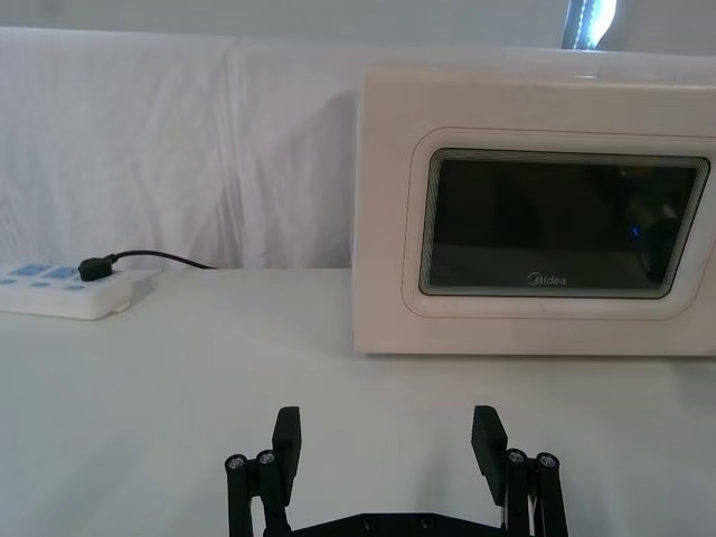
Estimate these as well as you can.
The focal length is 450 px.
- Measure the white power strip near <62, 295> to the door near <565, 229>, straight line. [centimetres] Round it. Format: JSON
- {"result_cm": 50}
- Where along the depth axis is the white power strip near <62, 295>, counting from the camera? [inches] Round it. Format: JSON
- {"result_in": 18}
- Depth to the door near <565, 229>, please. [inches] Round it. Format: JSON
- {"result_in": 15}
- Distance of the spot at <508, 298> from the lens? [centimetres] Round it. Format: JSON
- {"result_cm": 39}
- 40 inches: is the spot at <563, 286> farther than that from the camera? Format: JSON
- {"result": false}
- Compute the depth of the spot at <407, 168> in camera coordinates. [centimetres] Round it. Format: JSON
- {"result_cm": 34}
